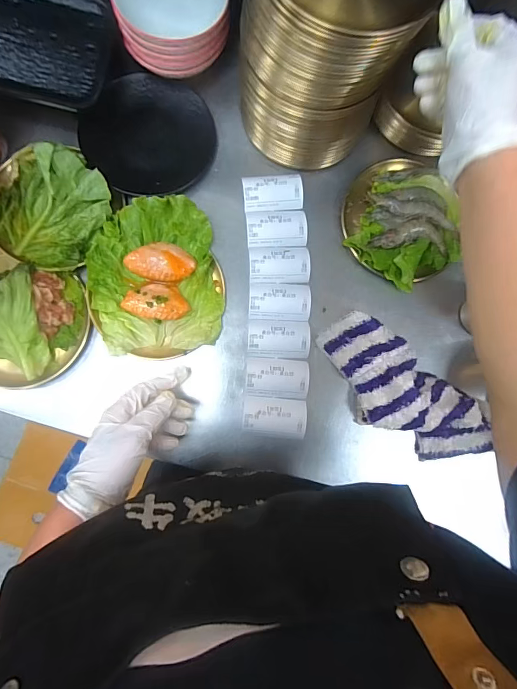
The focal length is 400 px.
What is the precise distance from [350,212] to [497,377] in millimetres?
311

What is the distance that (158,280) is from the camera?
489mm

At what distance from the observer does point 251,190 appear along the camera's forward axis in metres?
0.510

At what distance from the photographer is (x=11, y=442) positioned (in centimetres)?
123.1

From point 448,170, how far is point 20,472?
132.4 centimetres

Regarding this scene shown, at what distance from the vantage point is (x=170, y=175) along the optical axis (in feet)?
1.667

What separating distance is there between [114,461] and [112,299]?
0.667 ft

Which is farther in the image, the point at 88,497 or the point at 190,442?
the point at 190,442

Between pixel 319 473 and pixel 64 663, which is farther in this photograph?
pixel 319 473

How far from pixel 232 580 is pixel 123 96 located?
55.7 centimetres

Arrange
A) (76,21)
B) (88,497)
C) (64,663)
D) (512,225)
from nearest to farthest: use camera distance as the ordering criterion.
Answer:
(64,663) → (512,225) → (88,497) → (76,21)

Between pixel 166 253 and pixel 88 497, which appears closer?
pixel 88 497

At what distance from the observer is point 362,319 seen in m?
0.514

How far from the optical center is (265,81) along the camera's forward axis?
1.402 ft

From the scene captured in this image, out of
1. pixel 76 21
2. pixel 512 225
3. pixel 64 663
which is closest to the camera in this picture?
pixel 64 663

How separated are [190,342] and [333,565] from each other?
1.106 feet

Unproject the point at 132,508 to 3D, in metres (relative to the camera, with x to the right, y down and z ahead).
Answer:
(-0.088, 0.115, 0.280)

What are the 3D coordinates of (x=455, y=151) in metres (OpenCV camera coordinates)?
(0.156, -0.154, 0.313)

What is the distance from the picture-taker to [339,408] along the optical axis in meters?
0.516

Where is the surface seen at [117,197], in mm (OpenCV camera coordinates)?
(-182, -190, 495)

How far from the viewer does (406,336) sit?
53.0cm

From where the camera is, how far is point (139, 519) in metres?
0.272

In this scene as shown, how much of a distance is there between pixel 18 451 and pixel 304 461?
105.8cm
